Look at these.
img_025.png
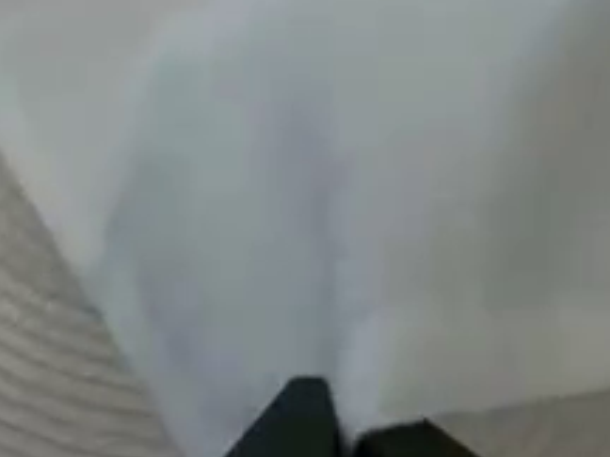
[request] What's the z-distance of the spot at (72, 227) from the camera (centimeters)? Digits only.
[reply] 21.6
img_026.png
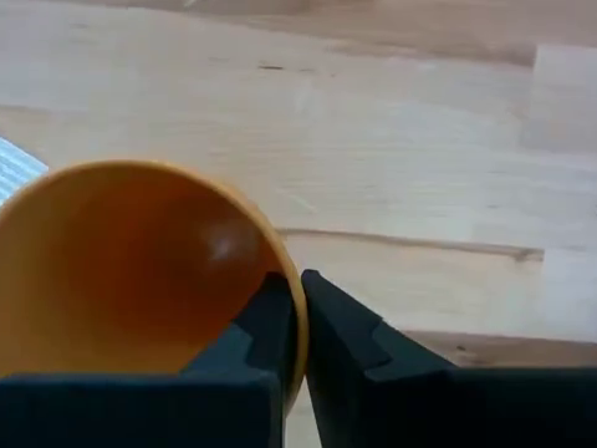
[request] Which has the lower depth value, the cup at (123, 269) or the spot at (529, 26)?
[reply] cup at (123, 269)
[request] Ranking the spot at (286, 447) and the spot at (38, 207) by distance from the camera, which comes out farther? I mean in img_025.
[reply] spot at (38, 207)
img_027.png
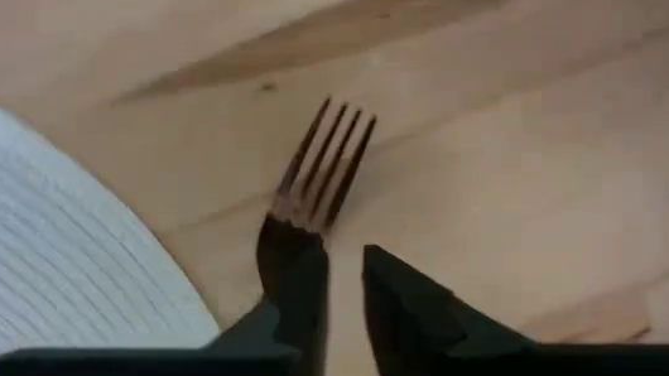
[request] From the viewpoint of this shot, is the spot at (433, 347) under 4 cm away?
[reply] No.
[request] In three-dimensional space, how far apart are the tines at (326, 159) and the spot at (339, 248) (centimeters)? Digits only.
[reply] 3.1
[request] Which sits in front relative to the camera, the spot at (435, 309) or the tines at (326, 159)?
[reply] spot at (435, 309)
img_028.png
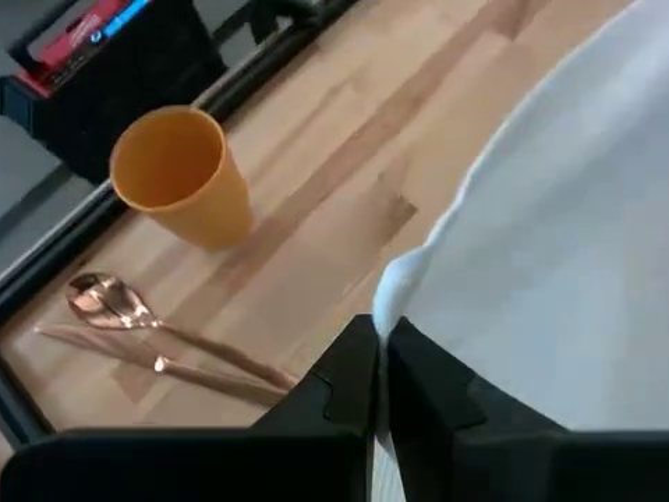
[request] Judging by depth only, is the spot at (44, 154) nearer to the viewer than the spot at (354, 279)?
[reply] No.
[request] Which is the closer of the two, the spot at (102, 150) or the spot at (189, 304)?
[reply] spot at (189, 304)
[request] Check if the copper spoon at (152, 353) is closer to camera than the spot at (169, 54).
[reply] Yes.
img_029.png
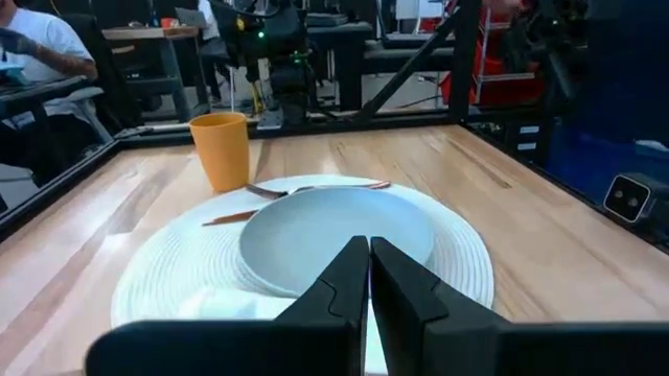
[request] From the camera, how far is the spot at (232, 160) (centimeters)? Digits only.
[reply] 47.2
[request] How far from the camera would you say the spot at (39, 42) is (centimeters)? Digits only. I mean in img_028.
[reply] 106.7
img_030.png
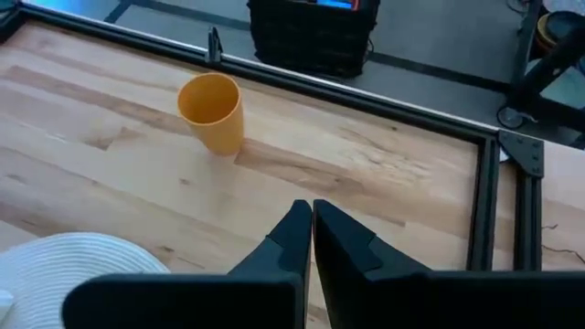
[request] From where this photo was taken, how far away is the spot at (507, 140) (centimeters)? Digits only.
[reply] 41.8
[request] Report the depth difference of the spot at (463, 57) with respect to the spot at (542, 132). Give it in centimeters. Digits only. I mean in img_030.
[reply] 23.9
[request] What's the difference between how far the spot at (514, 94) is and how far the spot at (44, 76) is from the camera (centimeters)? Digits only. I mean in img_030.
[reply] 69.2
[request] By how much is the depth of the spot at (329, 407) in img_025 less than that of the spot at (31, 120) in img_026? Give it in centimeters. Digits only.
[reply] 7.9
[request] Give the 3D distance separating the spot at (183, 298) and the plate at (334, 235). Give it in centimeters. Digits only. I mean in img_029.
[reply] 15.0
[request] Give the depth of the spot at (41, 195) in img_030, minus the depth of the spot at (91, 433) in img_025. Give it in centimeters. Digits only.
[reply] 20.3
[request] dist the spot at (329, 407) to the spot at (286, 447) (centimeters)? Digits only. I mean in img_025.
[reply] 1.3
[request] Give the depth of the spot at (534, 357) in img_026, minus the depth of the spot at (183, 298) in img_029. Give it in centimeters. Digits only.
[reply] -7.4
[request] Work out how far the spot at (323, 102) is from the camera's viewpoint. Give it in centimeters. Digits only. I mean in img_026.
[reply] 18.4
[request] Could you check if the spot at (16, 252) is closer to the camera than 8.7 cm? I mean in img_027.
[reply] No.
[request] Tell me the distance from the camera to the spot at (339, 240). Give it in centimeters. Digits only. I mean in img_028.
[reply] 37.2
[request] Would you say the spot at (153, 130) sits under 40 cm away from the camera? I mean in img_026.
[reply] Yes.
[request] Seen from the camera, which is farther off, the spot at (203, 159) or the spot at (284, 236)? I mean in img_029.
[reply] spot at (203, 159)
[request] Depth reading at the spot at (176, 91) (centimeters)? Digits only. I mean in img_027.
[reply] 12.8
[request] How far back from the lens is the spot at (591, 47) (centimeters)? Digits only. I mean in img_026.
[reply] 18.9
